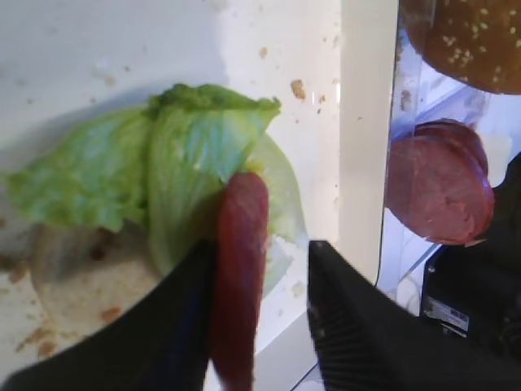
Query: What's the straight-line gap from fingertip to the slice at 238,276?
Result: From the end effector fingertips to the slice at 238,276 it is 20 mm.
